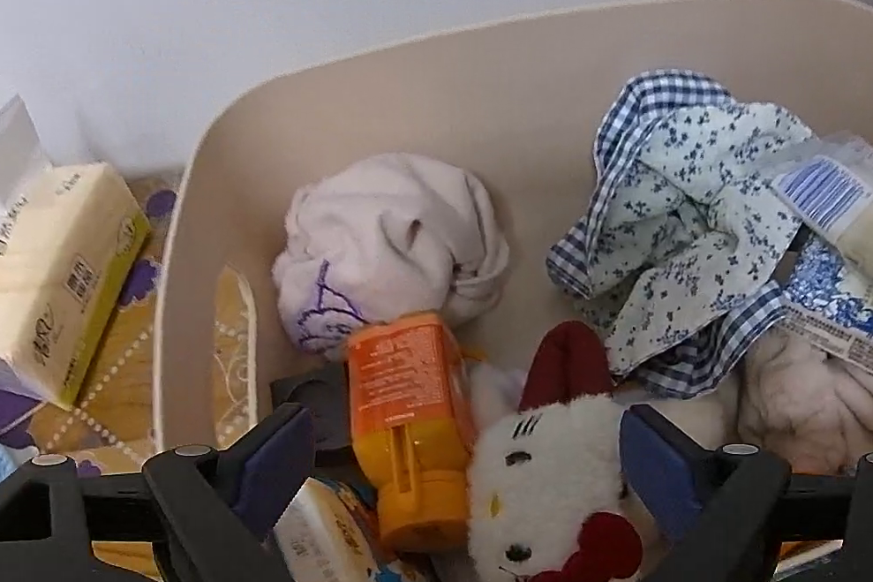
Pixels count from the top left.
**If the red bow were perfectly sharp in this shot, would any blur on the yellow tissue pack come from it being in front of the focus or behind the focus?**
Behind the focus.

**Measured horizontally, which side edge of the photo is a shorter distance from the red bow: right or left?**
Right.

